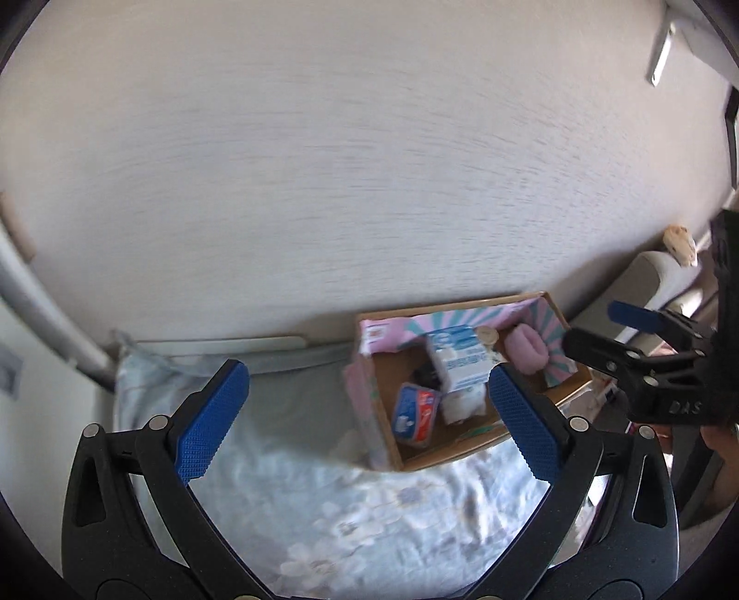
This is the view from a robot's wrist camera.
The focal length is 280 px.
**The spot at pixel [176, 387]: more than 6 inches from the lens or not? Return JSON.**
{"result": true}

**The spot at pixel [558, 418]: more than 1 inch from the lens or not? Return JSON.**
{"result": true}

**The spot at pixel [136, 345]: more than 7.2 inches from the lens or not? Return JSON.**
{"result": true}

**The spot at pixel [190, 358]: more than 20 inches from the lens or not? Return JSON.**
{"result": false}

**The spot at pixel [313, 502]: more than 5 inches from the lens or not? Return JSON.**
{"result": true}

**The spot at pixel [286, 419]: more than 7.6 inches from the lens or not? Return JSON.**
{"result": true}

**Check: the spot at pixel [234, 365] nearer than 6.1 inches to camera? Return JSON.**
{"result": true}

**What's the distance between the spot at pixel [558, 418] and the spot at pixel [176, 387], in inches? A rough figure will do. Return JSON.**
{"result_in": 16}

